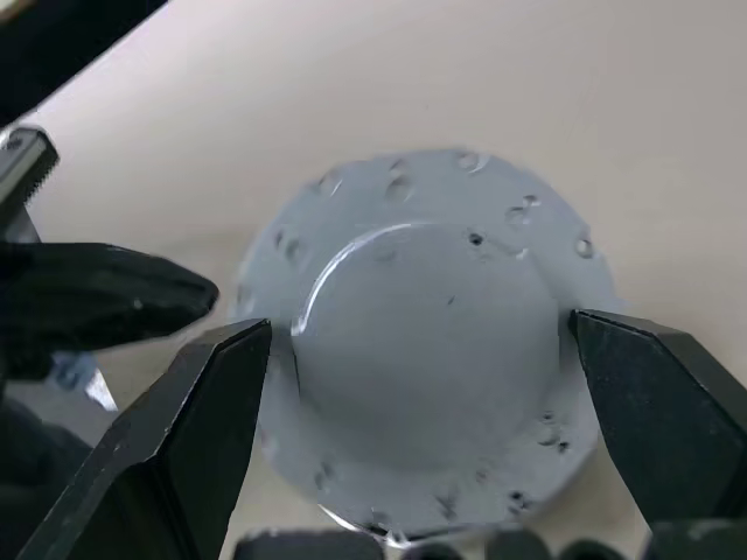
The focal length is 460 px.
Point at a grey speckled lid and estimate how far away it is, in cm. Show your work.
Position in the image: (433, 291)
Opposite edges: (392, 154), (474, 529)
Size in the image = sqrt((474 - 392)^2 + (529 - 154)^2) = 384 px
Real size: about 7.9 cm
Depth = focal length * real size / size in the image = 460 * 7.9 / 384 = 9.5 cm
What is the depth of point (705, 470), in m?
0.064
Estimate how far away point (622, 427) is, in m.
0.081
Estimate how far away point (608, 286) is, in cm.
10.1
